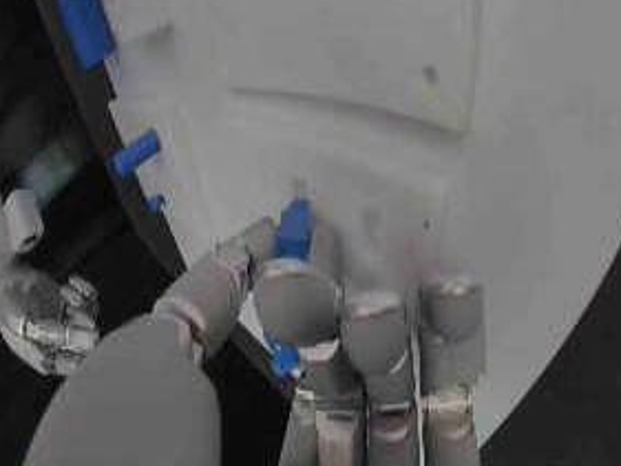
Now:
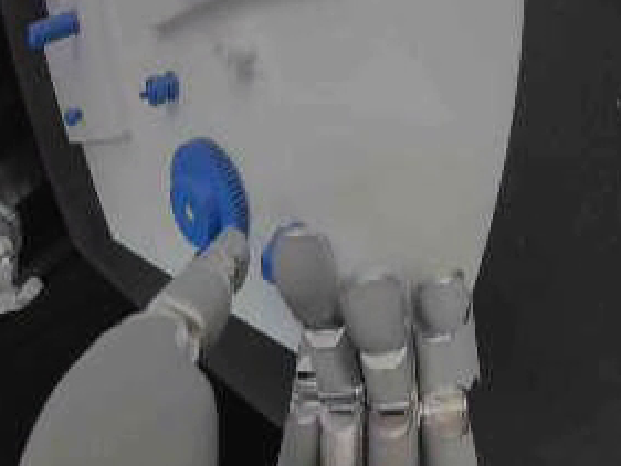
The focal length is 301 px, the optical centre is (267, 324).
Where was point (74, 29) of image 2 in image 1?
[156, 148]
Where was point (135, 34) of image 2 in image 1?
[226, 193]
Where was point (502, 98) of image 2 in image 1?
[506, 410]
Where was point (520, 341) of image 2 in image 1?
out of view
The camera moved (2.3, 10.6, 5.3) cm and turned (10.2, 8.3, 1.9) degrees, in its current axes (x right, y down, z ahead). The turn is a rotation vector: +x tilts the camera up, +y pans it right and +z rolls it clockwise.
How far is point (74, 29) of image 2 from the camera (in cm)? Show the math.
In image 1: (156, 148)
Lens distortion: too large to triangulate
Depth ≈ 14.6 cm
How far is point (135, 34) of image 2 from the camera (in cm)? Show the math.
In image 1: (226, 193)
Lens distortion: too large to triangulate
Depth ≈ 13.6 cm
